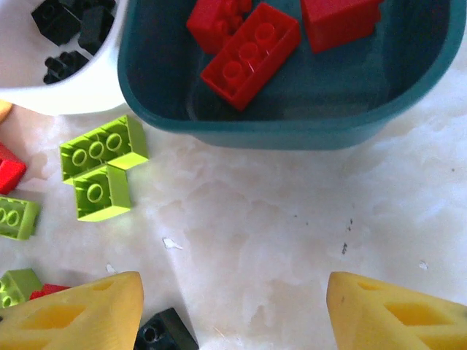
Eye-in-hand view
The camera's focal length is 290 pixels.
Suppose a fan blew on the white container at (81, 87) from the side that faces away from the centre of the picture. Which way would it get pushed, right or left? right
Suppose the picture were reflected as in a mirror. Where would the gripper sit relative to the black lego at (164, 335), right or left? left
